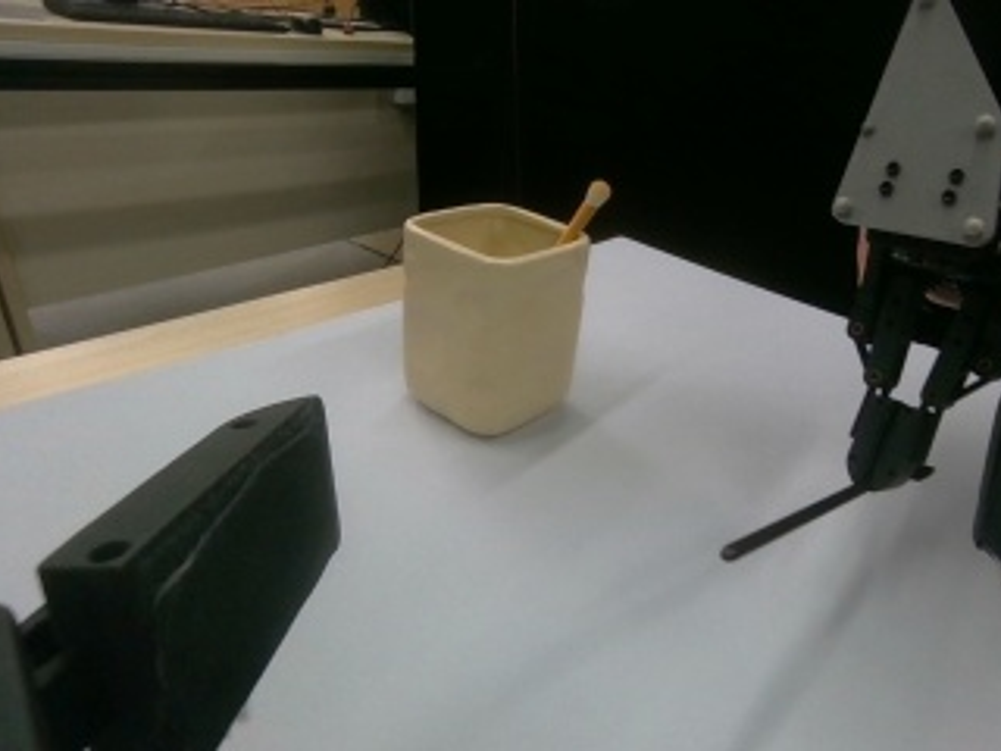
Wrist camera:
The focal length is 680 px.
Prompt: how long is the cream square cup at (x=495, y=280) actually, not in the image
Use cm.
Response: Approximately 13.9 cm

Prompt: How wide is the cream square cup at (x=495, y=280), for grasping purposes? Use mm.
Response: Approximately 98 mm

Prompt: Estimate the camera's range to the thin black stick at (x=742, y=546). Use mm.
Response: Approximately 331 mm

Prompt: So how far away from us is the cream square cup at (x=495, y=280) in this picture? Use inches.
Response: Approximately 13.2 in

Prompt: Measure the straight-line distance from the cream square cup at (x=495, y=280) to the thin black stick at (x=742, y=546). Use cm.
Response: Approximately 17.8 cm

